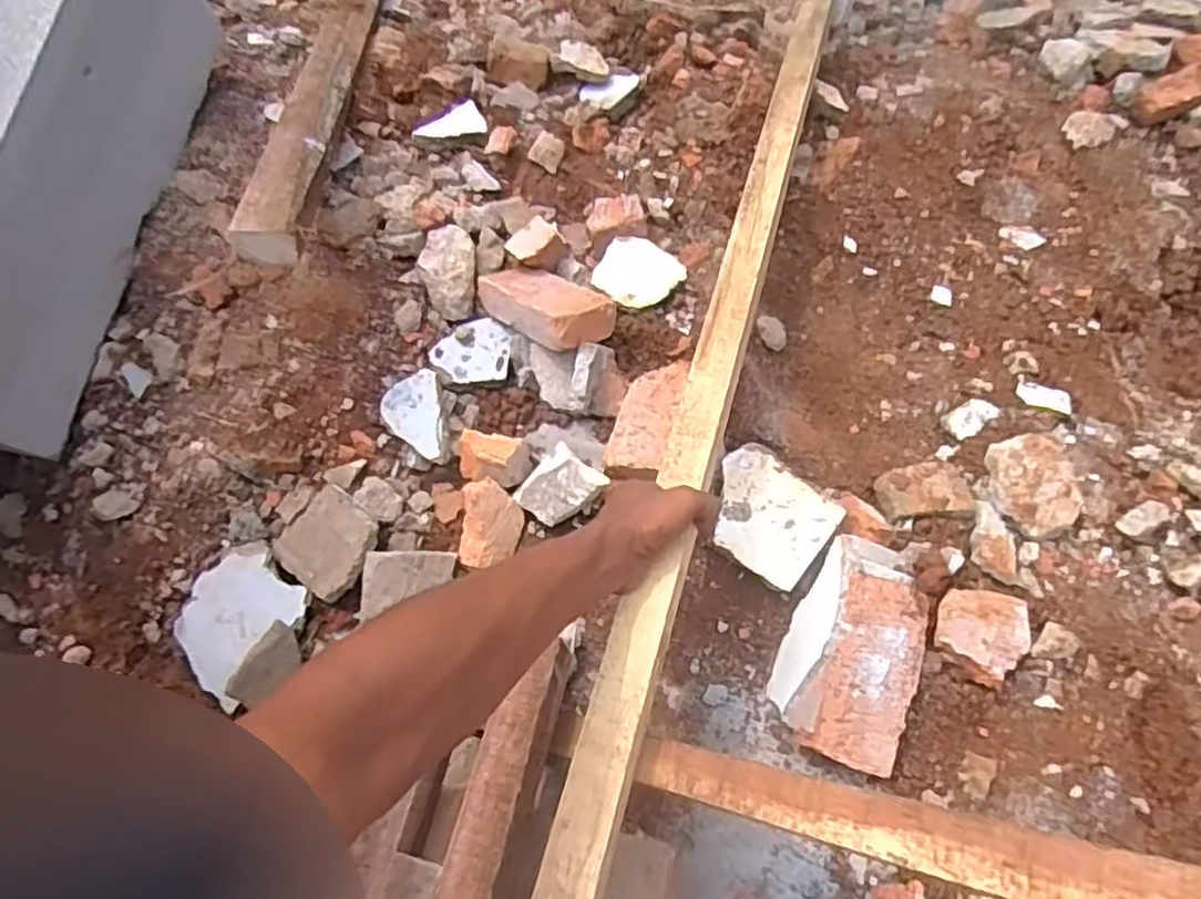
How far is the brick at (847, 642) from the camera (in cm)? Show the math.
Edges: (884, 546), (819, 754)
Actual span ~ 20.4 cm
Span in the image = sqrt((884 - 819)**2 + (754 - 546)**2) = 218 px
Focal length ~ 760 px
Depth = focal length * actual span / span in the image = 760 * 20.4 / 218 = 71.1 cm
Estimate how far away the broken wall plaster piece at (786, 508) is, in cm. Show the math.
Edges: (723, 458), (830, 539)
Actual span ~ 13.6 cm
Span in the image = sqrt((830 - 723)**2 + (539 - 458)**2) = 134 px
Depth = focal length * actual span / span in the image = 760 * 13.6 / 134 = 77.1 cm
